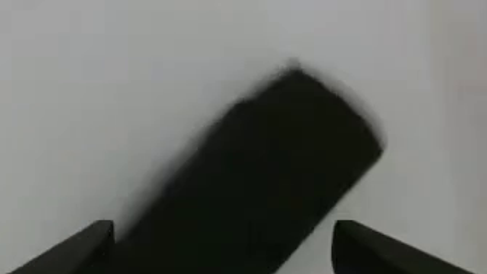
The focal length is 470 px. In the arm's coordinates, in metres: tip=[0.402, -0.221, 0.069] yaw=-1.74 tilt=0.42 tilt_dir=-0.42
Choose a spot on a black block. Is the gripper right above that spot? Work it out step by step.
Black block: pixel (247, 206)
Spot straight below the gripper: (196, 222)
Error right in the picture ≈ 0.016 m
Error up in the picture ≈ 0.005 m
Picture right, in the arm's axes = (cos(yaw), sin(yaw)) = (cos(-1.74), sin(-1.74)) = (-0.168, -0.986)
Picture up, in the arm's axes = (-sin(yaw), cos(yaw)) = (0.986, -0.168)
Move = error right × picture right + error up × picture up = 0.016 × (-0.168, -0.986) + 0.005 × (0.986, -0.168) = (0.002, -0.017) m
Goal = tip + move = (0.402, -0.221) + (0.002, -0.017) = (0.404, -0.238) m
Distance to move = √(0.002² + (-0.017)²) = 0.017 m
Lined up (within 0.02 m)? 0.017 < 0.02, so yes
